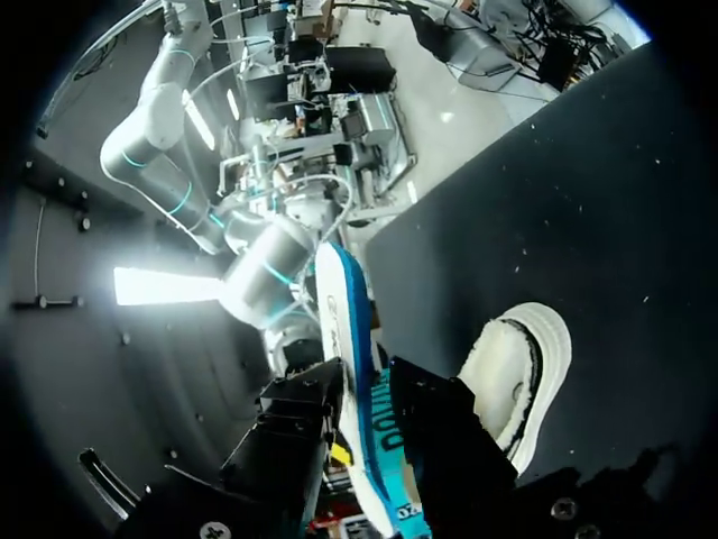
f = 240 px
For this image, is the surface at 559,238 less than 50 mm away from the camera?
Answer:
no
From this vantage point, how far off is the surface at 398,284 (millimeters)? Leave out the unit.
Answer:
476
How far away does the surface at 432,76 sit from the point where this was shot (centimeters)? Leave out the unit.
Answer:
106.7
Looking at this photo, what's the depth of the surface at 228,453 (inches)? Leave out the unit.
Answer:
102.2
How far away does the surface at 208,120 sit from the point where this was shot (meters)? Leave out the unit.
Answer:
3.384
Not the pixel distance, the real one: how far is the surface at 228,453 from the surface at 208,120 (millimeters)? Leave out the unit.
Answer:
6362
